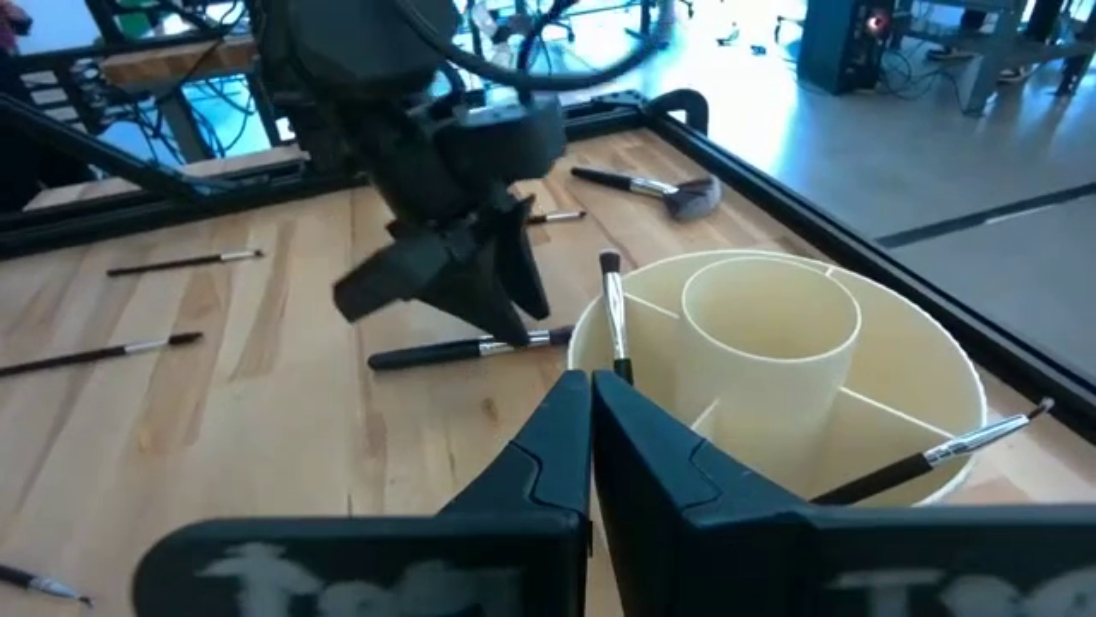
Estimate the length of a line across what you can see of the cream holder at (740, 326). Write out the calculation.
Real size ≈ 13.7 cm
Opposite edges: (638, 270), (933, 445)
Apparent size = √((933 - 638)² + (445 - 270)²) = 343 px
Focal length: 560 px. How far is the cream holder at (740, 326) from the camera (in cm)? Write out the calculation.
Distance = focal length × real size / apparent size = 560 × 13.7 / 343 = 22.4 cm
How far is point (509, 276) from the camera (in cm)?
35.8
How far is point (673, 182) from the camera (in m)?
0.542
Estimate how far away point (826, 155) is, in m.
2.480
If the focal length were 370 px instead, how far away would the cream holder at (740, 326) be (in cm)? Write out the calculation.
Distance = focal length × real size / apparent size = 370 × 13.7 / 343 = 14.8 cm
